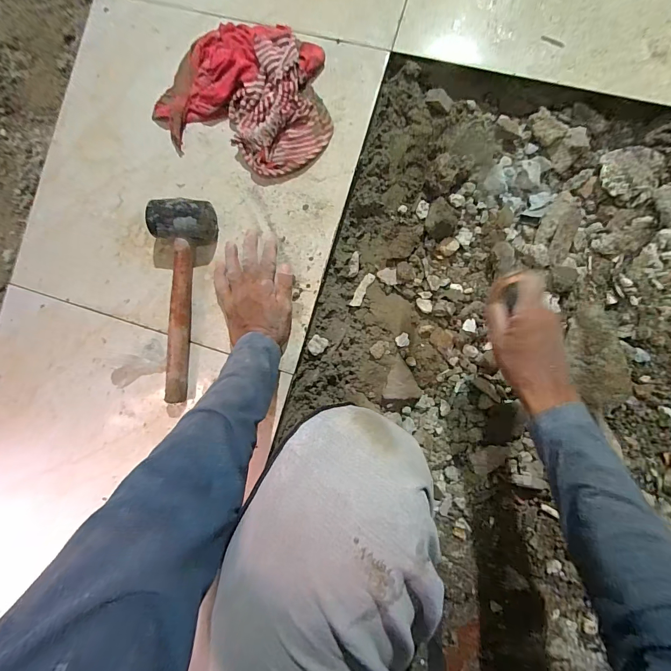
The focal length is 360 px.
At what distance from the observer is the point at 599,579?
311 millimetres

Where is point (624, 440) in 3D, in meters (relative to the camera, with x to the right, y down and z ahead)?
(0.418, 0.151, 0.525)

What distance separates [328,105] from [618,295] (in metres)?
0.515

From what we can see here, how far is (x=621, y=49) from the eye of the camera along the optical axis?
1.631ft

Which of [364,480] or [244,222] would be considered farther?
[244,222]

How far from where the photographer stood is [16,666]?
158 mm

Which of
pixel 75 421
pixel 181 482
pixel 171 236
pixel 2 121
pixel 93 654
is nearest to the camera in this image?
pixel 93 654

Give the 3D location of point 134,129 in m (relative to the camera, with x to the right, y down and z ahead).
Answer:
(-0.318, -0.325, 0.573)

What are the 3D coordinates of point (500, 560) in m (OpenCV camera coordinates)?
(0.249, 0.340, 0.548)

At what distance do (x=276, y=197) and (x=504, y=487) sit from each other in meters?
0.557

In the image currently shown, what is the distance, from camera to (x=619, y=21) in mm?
502

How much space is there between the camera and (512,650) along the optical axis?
540mm

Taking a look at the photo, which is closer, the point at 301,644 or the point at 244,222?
the point at 301,644

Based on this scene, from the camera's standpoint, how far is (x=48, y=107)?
0.684 meters

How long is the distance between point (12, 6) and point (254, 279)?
0.740 meters

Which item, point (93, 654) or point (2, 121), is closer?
point (93, 654)

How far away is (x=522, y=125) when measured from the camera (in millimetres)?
557

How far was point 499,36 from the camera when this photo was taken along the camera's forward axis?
1.705ft

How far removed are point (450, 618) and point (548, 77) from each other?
79.9 cm

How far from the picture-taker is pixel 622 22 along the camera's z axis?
1.642 ft

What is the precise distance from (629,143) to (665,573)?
0.567 metres

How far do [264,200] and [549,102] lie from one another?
0.449 meters

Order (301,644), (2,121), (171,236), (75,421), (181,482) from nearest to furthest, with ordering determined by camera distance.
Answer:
(301,644) < (181,482) < (171,236) < (75,421) < (2,121)
